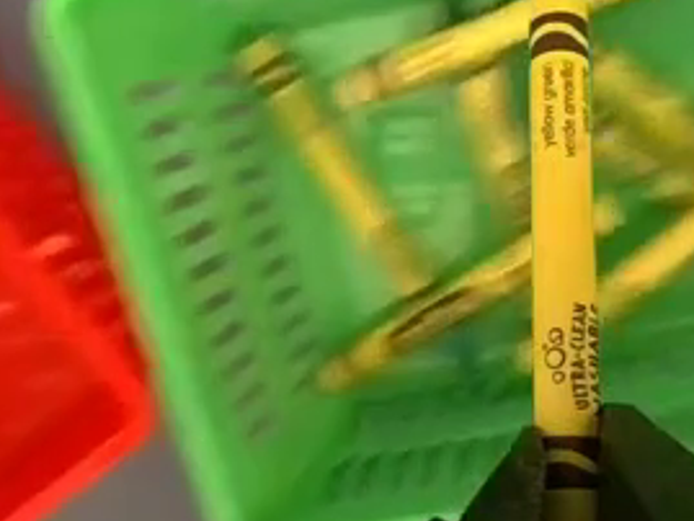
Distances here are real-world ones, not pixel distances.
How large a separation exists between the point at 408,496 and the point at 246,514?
0.105 feet

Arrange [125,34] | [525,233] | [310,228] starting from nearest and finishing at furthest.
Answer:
[125,34] → [525,233] → [310,228]

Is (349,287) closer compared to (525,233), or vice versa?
(525,233)

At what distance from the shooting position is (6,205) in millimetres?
168

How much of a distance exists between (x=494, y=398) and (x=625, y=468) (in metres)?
0.107

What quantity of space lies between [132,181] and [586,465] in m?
0.098

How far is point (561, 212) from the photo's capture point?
0.107m

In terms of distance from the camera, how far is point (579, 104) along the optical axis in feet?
0.363

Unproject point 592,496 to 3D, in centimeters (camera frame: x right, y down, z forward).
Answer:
(2.6, 2.5, 8.4)

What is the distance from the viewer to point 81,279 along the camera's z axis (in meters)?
0.171

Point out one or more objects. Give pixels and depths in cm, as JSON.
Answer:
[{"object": "yellow crayon", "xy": [558, 256], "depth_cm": 10.6}]

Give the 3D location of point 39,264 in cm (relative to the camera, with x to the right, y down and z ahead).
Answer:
(-5.5, 0.1, 16.0)

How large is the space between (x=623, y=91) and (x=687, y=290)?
49 millimetres

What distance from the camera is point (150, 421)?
0.161 meters

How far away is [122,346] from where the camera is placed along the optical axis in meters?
0.163

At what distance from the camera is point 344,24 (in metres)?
0.189

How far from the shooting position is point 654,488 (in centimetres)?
7.5

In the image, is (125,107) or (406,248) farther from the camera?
(406,248)
